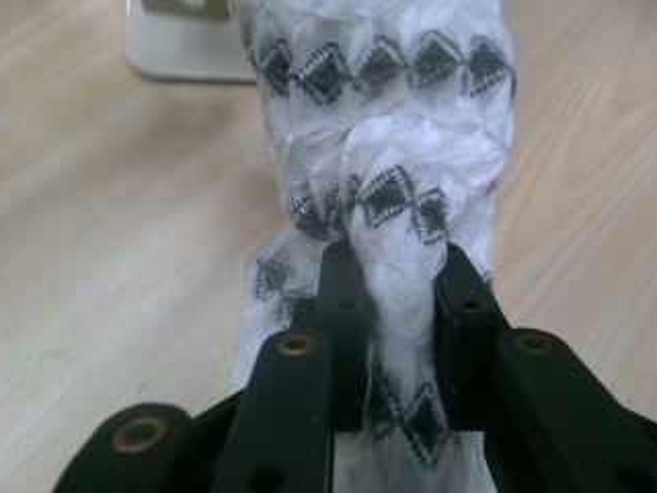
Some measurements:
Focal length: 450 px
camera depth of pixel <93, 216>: 12 cm.
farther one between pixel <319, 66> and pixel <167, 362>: Pixel <167, 362>.
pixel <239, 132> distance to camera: 14 cm.
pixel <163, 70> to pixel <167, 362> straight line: 9 cm.
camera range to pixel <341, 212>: 9 cm.
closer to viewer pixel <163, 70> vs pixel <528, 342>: Pixel <528, 342>.
